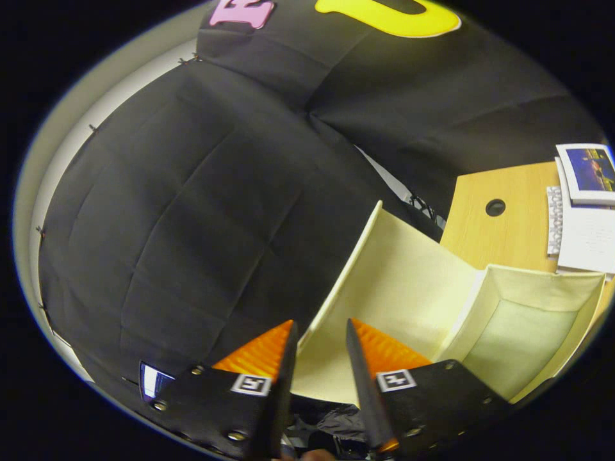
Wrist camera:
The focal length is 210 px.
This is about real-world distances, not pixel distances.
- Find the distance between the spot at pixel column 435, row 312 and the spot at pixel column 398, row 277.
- Approximately 7.1 cm
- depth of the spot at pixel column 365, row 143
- Approximately 74.2 cm
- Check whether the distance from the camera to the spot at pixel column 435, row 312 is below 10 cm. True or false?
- False
